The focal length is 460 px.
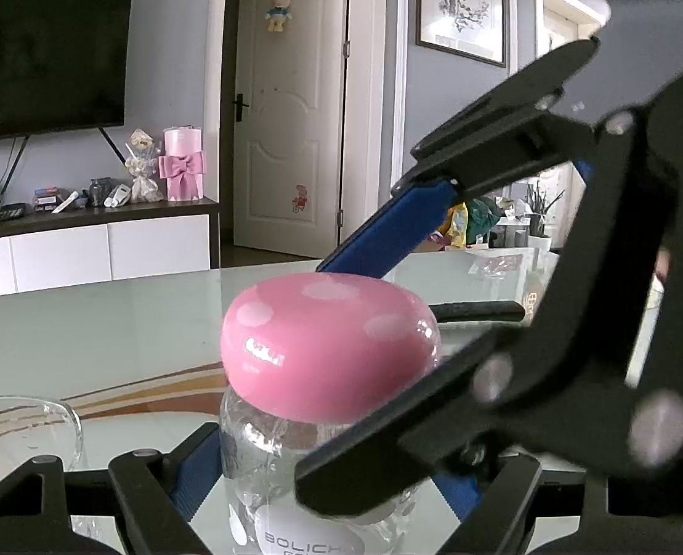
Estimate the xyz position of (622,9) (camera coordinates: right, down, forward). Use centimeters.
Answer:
(6.1, -6.0, 7.4)

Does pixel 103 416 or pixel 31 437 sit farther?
pixel 103 416

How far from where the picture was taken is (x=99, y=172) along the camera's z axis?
1.723 m

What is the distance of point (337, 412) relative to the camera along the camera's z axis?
0.338 ft

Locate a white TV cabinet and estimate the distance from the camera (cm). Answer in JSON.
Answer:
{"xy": [14, 260], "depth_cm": 134.2}

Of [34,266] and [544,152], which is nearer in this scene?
[544,152]

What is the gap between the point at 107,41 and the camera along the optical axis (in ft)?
4.760

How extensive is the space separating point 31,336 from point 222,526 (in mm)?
322

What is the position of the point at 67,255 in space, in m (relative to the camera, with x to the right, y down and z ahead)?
(-0.983, -0.100, 1.451)

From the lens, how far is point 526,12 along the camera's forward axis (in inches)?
99.49

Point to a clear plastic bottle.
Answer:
[273, 470]

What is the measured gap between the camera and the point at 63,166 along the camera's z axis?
5.340 feet

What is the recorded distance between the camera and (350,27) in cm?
214.1

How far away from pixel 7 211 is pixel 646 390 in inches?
78.51

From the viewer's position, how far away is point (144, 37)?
5.423 ft

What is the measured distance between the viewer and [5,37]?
123.0 centimetres

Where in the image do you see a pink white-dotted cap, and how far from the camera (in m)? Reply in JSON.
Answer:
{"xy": [331, 350], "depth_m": 0.103}

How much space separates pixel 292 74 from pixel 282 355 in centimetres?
258.7

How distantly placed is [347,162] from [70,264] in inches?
57.00
